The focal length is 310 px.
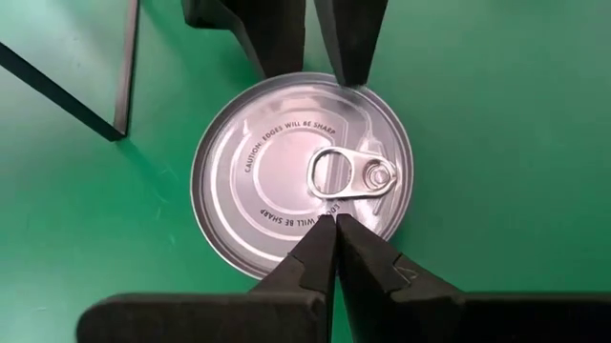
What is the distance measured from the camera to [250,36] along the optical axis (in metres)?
0.158

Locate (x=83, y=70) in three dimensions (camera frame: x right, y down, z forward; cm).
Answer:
(-17.4, -8.1, 23.7)

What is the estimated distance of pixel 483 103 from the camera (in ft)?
0.486

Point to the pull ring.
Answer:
(328, 175)

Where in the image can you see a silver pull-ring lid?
(285, 181)

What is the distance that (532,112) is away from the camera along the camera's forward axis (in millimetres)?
141

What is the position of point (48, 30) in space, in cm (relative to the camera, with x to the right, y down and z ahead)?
(-23.6, -13.1, 27.7)

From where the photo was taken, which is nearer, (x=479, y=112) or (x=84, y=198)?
(x=479, y=112)

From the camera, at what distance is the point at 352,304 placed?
0.083m

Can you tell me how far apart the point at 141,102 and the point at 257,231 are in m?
0.147

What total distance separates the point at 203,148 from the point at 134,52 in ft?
0.525

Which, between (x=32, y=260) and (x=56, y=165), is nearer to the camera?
(x=32, y=260)

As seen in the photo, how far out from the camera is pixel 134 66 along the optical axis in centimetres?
22.5

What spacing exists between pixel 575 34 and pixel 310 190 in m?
0.158

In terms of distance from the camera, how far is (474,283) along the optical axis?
11.6 cm

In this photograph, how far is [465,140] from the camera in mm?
142

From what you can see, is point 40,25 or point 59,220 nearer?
point 59,220

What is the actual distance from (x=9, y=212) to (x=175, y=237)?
0.398 ft

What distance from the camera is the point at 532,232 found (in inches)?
4.70
